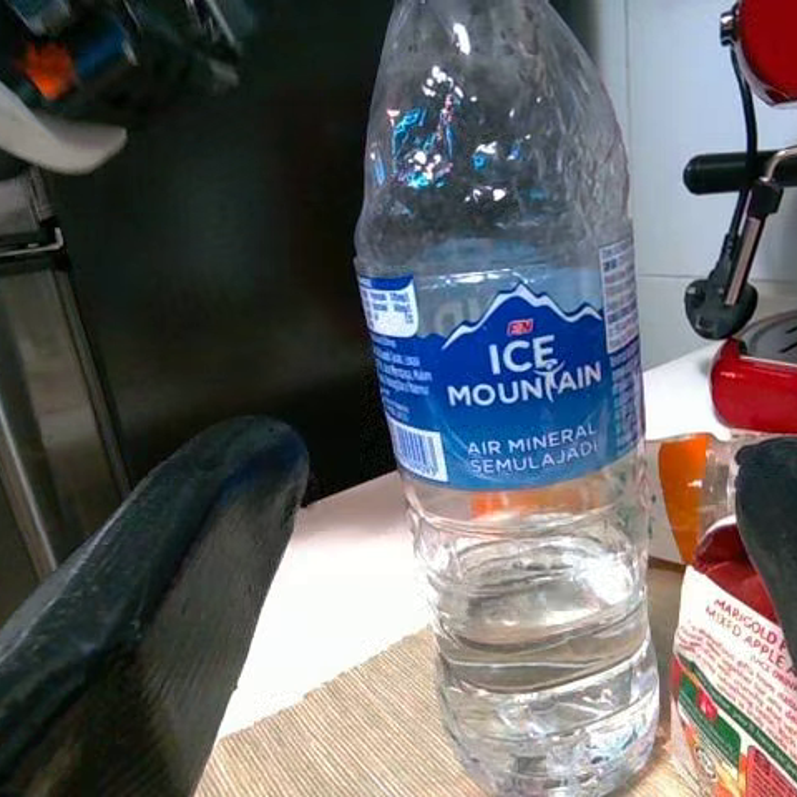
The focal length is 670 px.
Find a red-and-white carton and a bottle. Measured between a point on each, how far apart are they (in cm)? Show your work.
Red-and-white carton: pixel (764, 696), depth: about 13.6 cm
Bottle: pixel (515, 415), depth: about 13.2 cm
Offset in the image plane: about 7.7 cm
Depth offset = 13.6 - 13.2 = 0.4 cm
Distance = sqrt(offset in the image plane^2 + depth offset^2) = sqrt(7.7^2 + 0.4^2) = 7.7 cm
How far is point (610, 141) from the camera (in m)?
0.137
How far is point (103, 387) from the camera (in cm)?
41.6
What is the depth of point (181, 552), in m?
0.064
